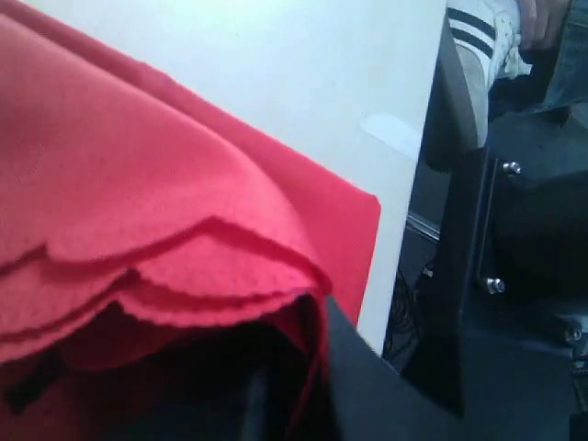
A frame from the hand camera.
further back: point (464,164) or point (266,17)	Point (464,164)
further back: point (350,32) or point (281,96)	Point (350,32)
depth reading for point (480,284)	22 cm
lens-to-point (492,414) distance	23 cm
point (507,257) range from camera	23 cm
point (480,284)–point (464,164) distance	7 cm
